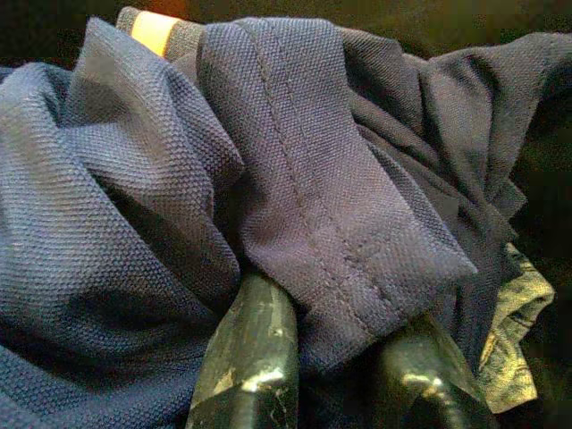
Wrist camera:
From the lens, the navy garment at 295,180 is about 2.9 inches away.
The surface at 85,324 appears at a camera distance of 2.6 inches.
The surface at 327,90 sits 3.2 inches from the camera.
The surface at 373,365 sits 2.5 inches from the camera.
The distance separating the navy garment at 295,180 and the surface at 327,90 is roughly 0.9 inches.
